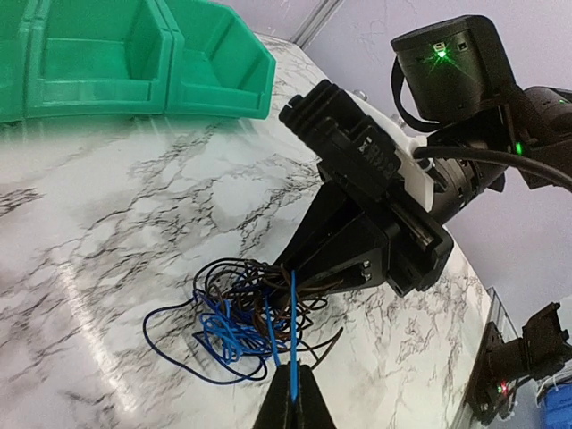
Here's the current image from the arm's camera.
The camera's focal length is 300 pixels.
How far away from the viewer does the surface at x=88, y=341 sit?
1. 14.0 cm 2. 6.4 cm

1. 14.0 cm

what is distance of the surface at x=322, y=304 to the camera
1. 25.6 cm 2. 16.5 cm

1. 25.6 cm

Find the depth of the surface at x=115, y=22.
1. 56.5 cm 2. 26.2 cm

2. 26.2 cm

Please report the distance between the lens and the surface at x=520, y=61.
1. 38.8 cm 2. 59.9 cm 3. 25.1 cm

1. 38.8 cm

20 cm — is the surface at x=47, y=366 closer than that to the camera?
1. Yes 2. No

1. Yes

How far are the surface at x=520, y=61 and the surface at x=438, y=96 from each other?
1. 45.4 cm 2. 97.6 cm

1. 45.4 cm

